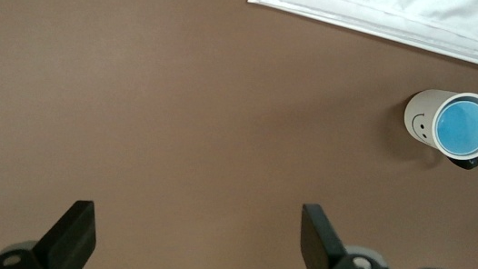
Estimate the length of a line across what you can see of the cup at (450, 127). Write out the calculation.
Real size ~ 9.2 cm
Opposite edges: (448, 156), (454, 92)
Size in pixels = sqrt((454 - 448)**2 + (156 - 92)**2) = 64 px
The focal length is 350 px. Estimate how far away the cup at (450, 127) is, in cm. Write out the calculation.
Distance = focal length * real size / size in pixels = 350 * 9.2 / 64 = 50.3 cm
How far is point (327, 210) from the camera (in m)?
0.59
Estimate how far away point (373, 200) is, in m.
0.59
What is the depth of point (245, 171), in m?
0.58
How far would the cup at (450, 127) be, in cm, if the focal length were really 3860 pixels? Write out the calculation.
Distance = focal length * real size / size in pixels = 3860 * 9.2 / 64 = 554.9 cm
